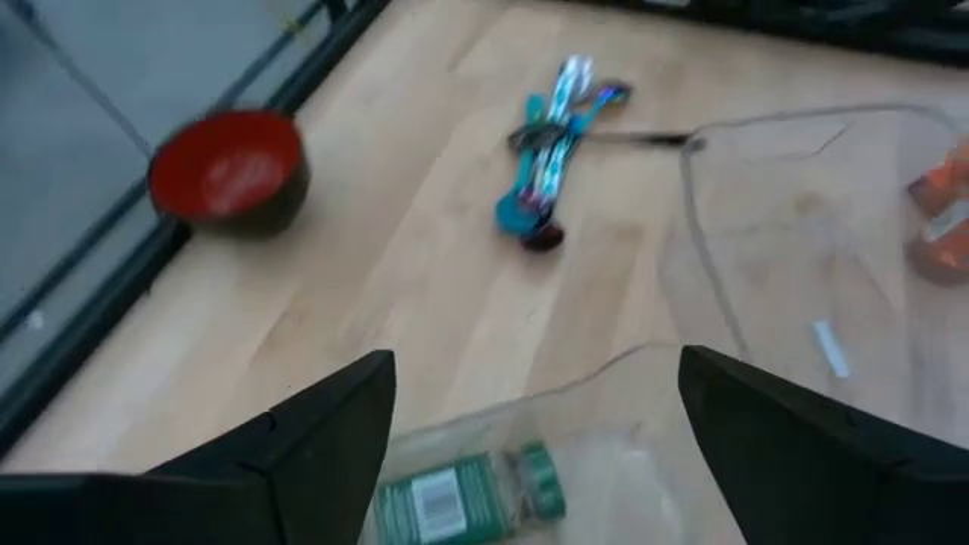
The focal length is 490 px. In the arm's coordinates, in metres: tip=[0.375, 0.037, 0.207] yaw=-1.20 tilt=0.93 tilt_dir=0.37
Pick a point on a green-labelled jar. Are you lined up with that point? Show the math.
Green-labelled jar: pixel (471, 488)
Spot straight below the gripper: (511, 495)
Error right in the picture ≈ -0.020 m
Error up in the picture ≈ 0.004 m
Picture right, in the arm's axes = (cos(yaw), sin(yaw)) = (cos(-1.20), sin(-1.20)) = (0.362, -0.932)
Picture up, in the arm's axes = (-sin(yaw), cos(yaw)) = (0.932, 0.362)
Move = error right × picture right + error up × picture up = -0.020 × (0.362, -0.932) + 0.004 × (0.932, 0.362) = (-0.004, 0.020) m
Target = tip + move = (0.375, 0.037) + (-0.004, 0.020) = (0.371, 0.057) m
Length of the move = √((-0.004)² + 0.020²) = 0.02040 m
Lined up (within 0.02 m)? 0.02040 ≥ 0.02, so no
